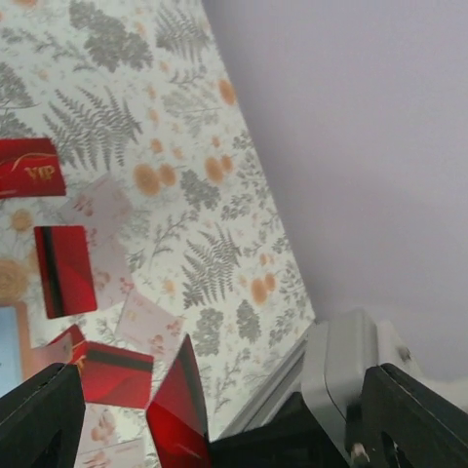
Input: How is the pale card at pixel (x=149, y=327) positioned relative to the gripper's fingertips? Answer with x, y, z in cm, where the camera axes are x right, y down, z forward.
Output: (-7.5, 6.8, 36.5)
